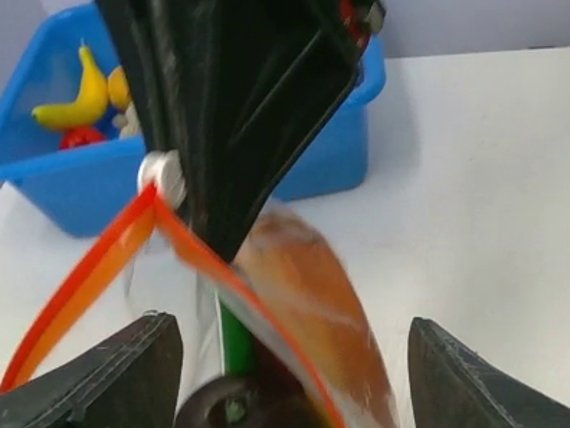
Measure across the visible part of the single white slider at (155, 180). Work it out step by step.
True size ≈ 1.4 cm
Opposite edges: (137, 180), (183, 180)
Apparent size = 183 - 137 = 46 px
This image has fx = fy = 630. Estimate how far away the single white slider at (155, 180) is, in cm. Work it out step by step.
Depth = focal length * true size / apparent size = 630 * 1.4 / 46 = 19.2 cm
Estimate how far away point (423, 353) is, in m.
0.13
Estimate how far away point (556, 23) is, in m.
0.74
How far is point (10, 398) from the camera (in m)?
0.09
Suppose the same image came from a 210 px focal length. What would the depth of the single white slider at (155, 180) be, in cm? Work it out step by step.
Depth = focal length * true size / apparent size = 210 * 1.4 / 46 = 6.4 cm
